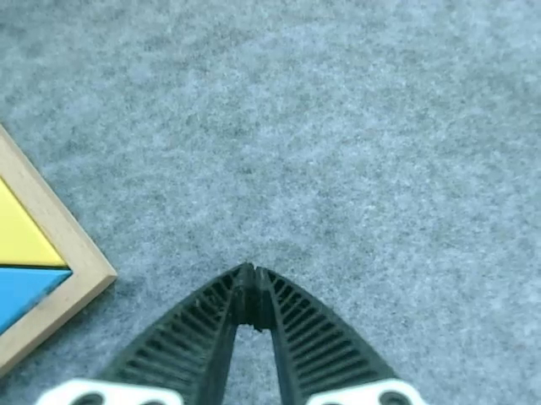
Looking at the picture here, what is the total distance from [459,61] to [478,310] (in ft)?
0.338

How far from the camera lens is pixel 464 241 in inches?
5.76

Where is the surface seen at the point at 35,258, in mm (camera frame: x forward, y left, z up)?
(141, 90, -21)

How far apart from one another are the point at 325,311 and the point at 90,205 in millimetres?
108

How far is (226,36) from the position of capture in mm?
171

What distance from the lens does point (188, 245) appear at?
14.9 cm

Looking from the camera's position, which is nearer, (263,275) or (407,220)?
(263,275)

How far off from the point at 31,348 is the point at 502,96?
8.19 inches

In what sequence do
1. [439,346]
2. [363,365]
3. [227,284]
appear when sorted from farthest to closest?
[439,346] → [227,284] → [363,365]

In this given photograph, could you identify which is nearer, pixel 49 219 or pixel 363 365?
pixel 363 365

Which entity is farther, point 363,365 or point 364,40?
point 364,40

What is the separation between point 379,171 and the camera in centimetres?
15.3

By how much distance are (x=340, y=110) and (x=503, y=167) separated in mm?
69

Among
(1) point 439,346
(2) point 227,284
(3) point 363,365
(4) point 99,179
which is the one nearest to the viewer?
(3) point 363,365

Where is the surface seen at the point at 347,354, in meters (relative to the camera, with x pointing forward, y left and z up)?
(0.086, -0.015, -0.034)

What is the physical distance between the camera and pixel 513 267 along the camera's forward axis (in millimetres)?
144

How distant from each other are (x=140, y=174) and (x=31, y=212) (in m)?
0.042

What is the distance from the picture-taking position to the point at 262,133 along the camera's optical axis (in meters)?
0.158

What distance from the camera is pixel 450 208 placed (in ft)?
0.490

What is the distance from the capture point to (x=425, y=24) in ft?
0.554

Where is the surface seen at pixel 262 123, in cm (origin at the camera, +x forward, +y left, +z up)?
(15.9, 0.7, 3.3)

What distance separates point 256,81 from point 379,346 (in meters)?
0.117

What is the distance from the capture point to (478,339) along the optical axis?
0.451ft
